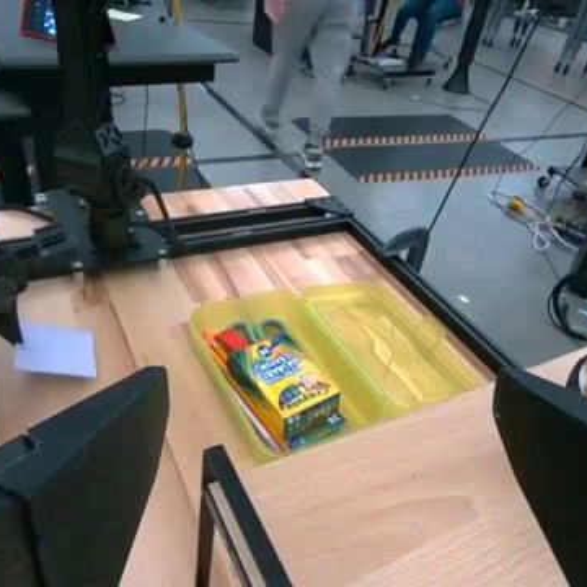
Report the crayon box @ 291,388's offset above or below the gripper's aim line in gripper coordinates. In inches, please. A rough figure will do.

It's 8 in down.

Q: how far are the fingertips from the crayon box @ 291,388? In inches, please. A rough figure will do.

Around 17 in to the crayon box @ 291,388.

